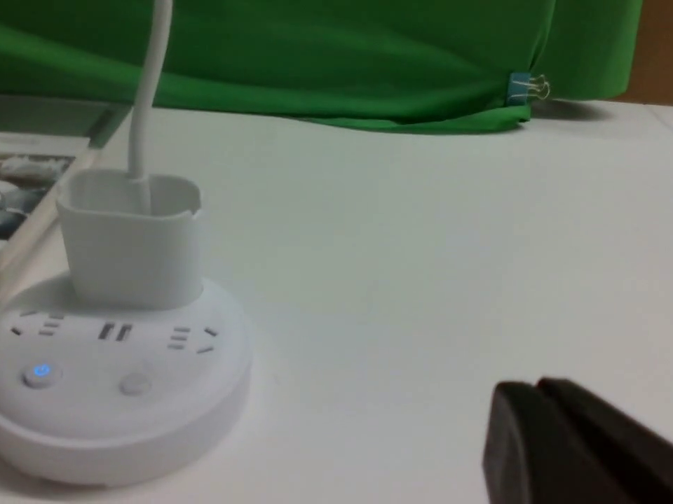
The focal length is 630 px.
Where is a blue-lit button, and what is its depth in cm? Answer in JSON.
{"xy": [41, 373], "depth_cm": 28.5}
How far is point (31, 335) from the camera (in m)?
0.307
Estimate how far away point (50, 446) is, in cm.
26.2
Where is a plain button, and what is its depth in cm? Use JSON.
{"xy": [134, 383], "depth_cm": 28.5}
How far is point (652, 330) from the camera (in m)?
0.390
